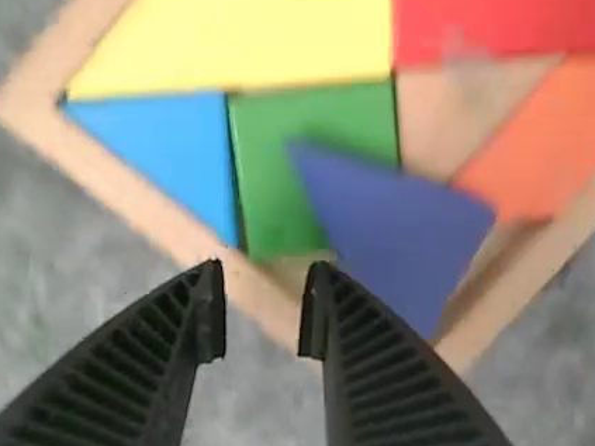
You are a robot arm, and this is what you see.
the dark blue triangle seen at 395,231 distance from lens ... 14.2 cm
the spot at pixel 89,315 to the small blue triangle seen at 165,139 dist ... 5.0 cm
the small blue triangle seen at 165,139 depth value ... 13.4 cm
the wooden tray seen at 38,103 distance from lens ... 12.9 cm
camera depth of the green square seen at 269,183 ... 13.9 cm
